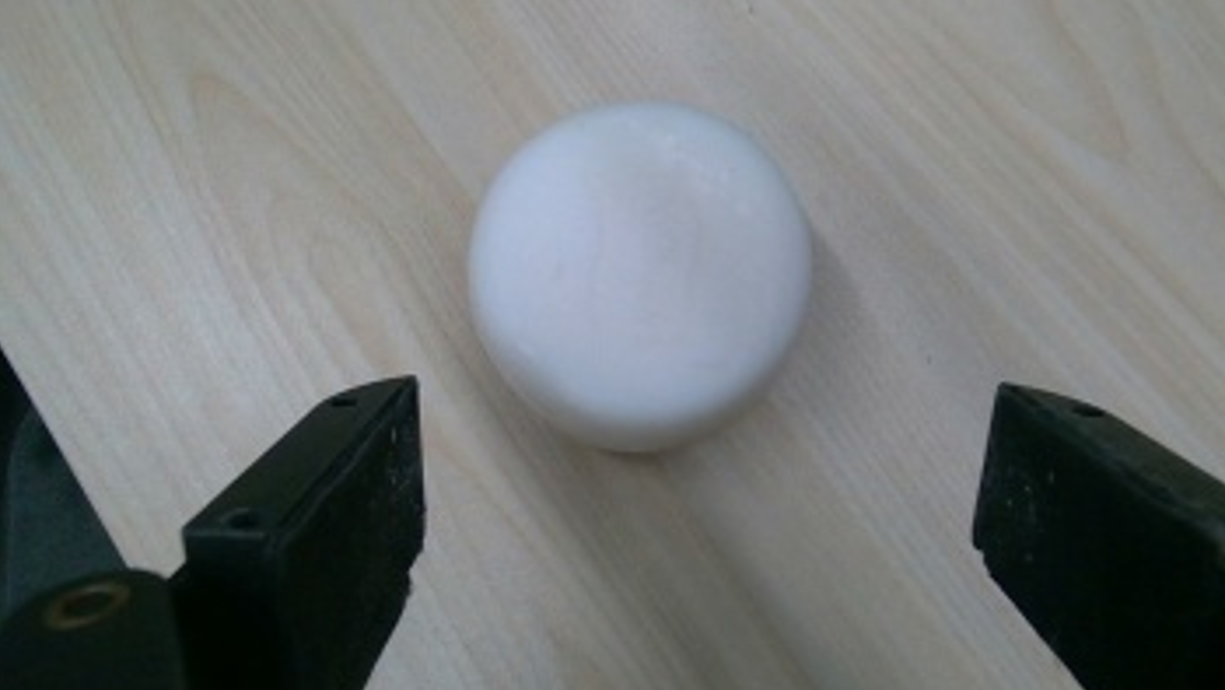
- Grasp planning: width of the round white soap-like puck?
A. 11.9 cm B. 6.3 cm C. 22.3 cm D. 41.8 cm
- B. 6.3 cm
